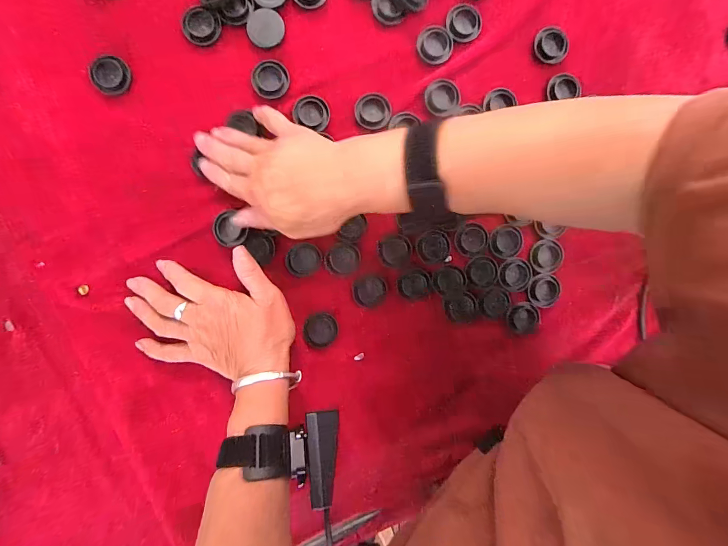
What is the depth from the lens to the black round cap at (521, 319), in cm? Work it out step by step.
Edges: (506, 319), (540, 319)
Real size parallel to the image plane ≈ 3.4 cm
Size in the image = 540 − 506 = 34 px
Focal length ≈ 360 px
Depth = focal length × real size / size in the image = 360 × 3.4 / 34 = 36.0 cm
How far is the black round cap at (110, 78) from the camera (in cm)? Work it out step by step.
Edges: (89, 76), (132, 76)
Real size parallel to the image plane ≈ 3.8 cm
Size in the image = 132 − 89 = 43 px
Depth = focal length × real size / size in the image = 360 × 3.8 / 43 = 31.8 cm
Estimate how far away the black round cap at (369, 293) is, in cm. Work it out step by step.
Edges: (352, 291), (387, 291)
Real size parallel to the image plane ≈ 3.3 cm
Size in the image = 387 − 352 = 35 px
Depth = focal length × real size / size in the image = 360 × 3.3 / 35 = 33.9 cm
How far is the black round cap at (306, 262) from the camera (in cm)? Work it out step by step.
Edges: (285, 260), (322, 260)
Real size parallel to the image plane ≈ 3.5 cm
Size in the image = 322 − 285 = 37 px
Depth = focal length × real size / size in the image = 360 × 3.5 / 37 = 34.1 cm
